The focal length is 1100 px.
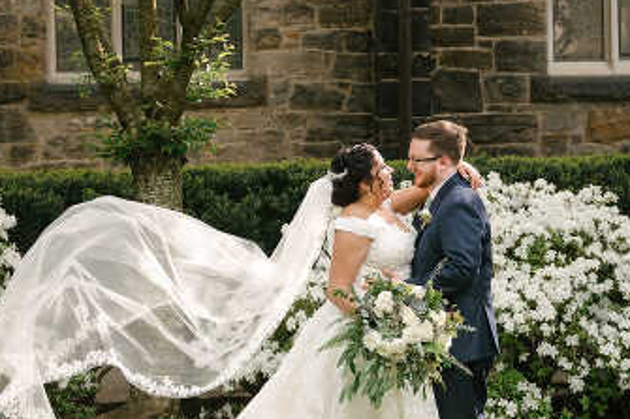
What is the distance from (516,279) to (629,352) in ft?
2.71

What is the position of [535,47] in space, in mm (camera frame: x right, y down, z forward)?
(2469, -1817, 12313)

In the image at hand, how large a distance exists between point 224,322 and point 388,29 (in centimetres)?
643

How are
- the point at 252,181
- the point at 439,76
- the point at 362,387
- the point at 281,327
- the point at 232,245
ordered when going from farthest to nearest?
the point at 439,76 > the point at 252,181 > the point at 281,327 > the point at 232,245 > the point at 362,387

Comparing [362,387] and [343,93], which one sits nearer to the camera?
[362,387]

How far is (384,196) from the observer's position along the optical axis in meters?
5.51

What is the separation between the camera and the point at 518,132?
1227 cm

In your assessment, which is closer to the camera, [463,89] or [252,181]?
[252,181]

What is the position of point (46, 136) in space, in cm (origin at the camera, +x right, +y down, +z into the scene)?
(-299, -82, 1219)

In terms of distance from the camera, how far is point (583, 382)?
709cm

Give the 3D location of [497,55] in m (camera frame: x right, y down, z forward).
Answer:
(2.04, -1.73, 12.29)

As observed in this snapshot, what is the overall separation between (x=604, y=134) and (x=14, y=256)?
7094 mm

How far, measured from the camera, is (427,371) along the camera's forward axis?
493cm

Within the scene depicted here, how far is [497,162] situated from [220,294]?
149 inches

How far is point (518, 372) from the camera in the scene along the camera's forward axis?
22.7 feet

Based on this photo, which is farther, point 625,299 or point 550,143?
point 550,143

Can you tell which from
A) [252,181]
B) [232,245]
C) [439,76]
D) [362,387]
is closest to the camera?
[362,387]

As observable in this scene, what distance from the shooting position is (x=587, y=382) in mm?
7161

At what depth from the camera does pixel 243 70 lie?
12565 mm

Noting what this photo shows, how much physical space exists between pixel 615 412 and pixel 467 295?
2.80 m

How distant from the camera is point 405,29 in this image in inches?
452

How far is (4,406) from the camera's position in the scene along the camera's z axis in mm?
5691

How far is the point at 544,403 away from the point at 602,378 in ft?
1.33
